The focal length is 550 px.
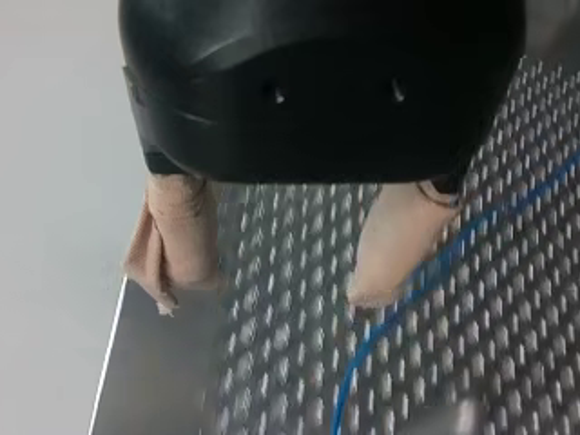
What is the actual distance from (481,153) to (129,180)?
0.271 metres

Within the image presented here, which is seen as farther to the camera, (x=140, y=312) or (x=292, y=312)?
(x=292, y=312)

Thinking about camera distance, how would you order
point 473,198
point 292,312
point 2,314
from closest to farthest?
point 2,314 < point 292,312 < point 473,198

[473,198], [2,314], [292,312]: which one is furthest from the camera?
[473,198]

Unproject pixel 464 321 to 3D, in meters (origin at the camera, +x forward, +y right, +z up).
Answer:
(0.350, 0.109, -0.065)

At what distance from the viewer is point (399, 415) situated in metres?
0.304

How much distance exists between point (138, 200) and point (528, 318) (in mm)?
262

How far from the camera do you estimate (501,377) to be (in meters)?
0.333

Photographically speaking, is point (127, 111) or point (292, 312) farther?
point (127, 111)

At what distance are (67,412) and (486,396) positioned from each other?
23.1cm

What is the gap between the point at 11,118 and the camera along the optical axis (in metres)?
0.361

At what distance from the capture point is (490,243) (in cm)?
39.2

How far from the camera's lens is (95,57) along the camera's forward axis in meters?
0.411

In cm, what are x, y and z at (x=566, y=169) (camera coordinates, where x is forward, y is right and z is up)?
(45.8, 22.1, 3.8)

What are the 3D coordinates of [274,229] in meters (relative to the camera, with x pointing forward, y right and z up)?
(0.355, -0.010, -0.008)

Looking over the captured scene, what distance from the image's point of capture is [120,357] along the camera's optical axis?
286 millimetres

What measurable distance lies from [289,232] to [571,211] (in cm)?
22.6

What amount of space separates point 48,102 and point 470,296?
1.023ft

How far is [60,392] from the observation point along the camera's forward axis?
10.64 inches

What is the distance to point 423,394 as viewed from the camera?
31.5 cm

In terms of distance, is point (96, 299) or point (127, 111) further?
point (127, 111)

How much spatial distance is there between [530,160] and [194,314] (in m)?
0.303

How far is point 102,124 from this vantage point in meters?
0.377
